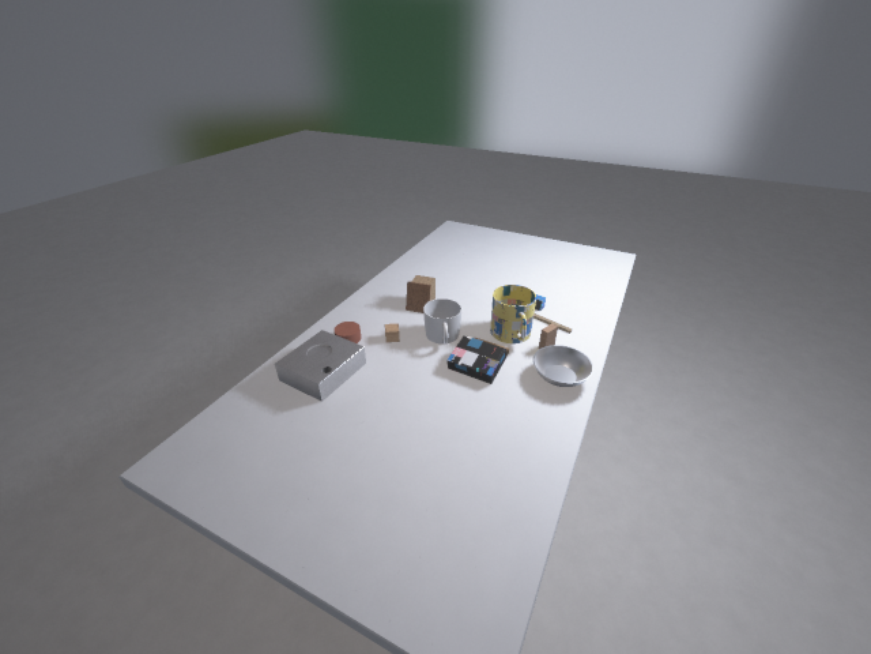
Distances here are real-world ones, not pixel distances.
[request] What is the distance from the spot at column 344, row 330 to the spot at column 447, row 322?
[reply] roughly 23.2 cm
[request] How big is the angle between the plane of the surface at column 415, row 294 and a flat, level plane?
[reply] roughly 74°
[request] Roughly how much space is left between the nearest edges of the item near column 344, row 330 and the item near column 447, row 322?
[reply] roughly 14.7 cm
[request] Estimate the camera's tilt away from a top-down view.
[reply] roughly 55°
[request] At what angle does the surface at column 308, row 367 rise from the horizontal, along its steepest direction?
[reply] roughly 1°
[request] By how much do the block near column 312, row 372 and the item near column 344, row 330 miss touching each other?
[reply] roughly 1.8 cm
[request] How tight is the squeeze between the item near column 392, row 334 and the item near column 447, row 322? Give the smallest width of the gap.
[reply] roughly 5.9 cm
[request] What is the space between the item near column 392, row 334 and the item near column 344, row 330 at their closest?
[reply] roughly 5.6 cm
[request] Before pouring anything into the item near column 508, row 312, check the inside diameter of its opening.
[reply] roughly 9.2 cm
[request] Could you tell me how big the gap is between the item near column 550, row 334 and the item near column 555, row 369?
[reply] roughly 2.2 cm
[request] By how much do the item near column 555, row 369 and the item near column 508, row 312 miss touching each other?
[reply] roughly 4.5 cm
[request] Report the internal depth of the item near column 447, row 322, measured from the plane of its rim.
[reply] roughly 6.9 cm
